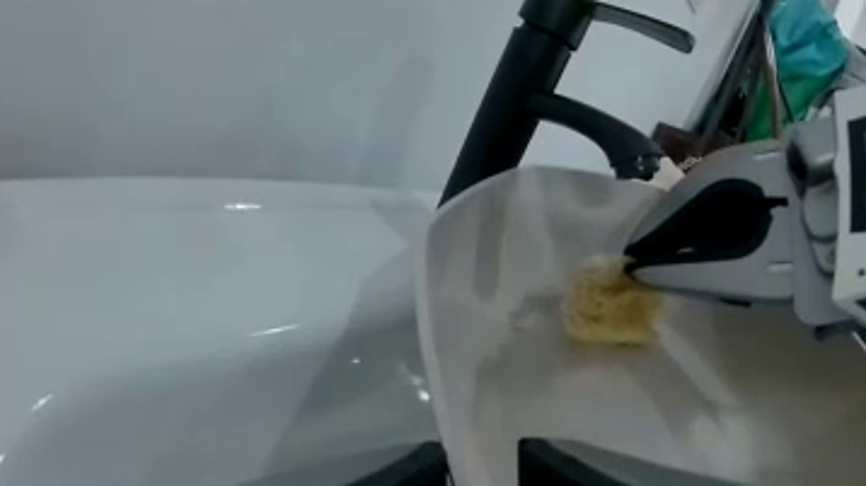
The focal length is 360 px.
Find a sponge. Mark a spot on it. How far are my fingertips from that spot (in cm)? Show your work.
Where the fingertips would meet: at (509, 437), depth ≈ 11.0 cm
Sponge: at (608, 308), depth ≈ 22.6 cm
Forward = object depth − fingertip depth = 22.6 − 11.0 = 11.6 cm
Right of the fingertips ≈ 7.1 cm
Down from the fingertips ≈ -2.9 cm
Total distance = √(forward² + right² + down²) = √(11.6² + 7.1² + (-2.9)²) = 13.9 cm
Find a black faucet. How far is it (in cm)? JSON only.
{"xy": [521, 97], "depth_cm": 20.4}
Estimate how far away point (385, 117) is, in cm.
26.4
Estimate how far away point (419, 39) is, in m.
0.244
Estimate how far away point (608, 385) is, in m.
0.215
